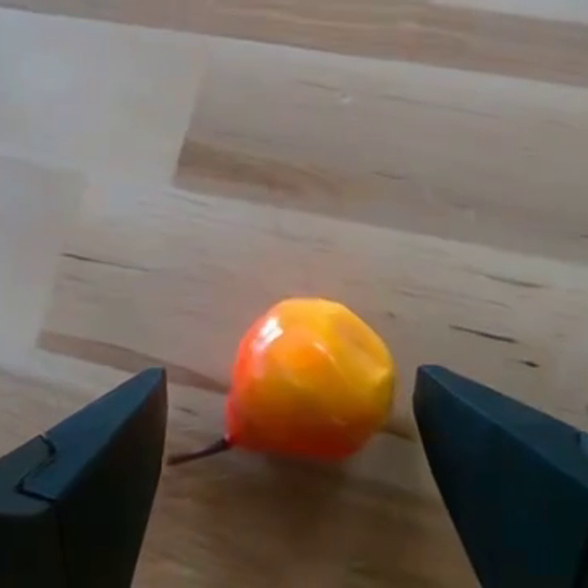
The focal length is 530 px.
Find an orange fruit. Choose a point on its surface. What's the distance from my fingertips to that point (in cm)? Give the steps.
Where the fingertips would meet: pixel (301, 382), depth ~ 10.9 cm
Orange fruit: pixel (312, 379), depth ~ 9.0 cm
Ahead = object depth - fingertip depth = 9.0 - 10.9 = -1.9 cm
Right of the fingertips ~ 0.0 cm
Down from the fingertips ~ -0.4 cm
Total distance = sqrt(ahead**2 + right**2 + down**2) = sqrt((-1.9)**2 + 0.0**2 + (-0.4)**2) = 1.9 cm
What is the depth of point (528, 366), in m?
0.114
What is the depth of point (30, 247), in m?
0.134
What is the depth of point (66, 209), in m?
0.135
